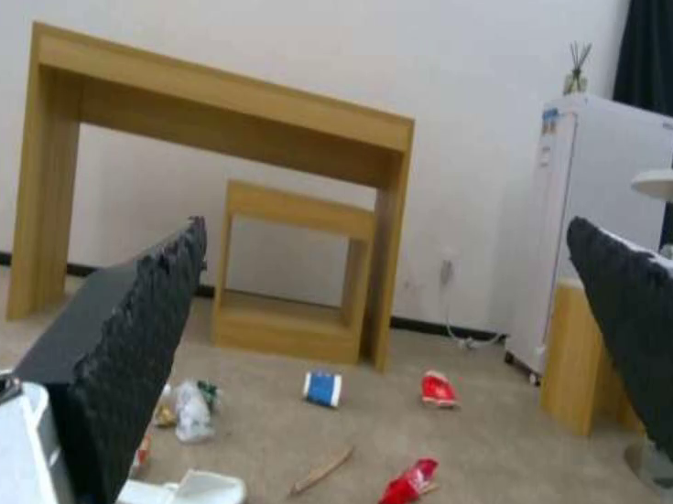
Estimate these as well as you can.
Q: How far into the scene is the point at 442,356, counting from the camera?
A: 2.113 m, roughly.
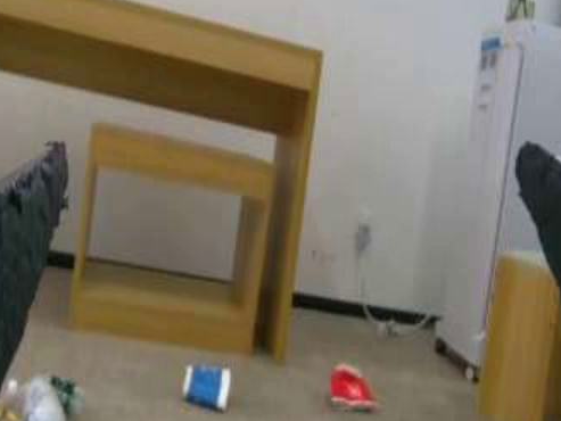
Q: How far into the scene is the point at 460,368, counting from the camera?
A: 2.159 m, roughly.
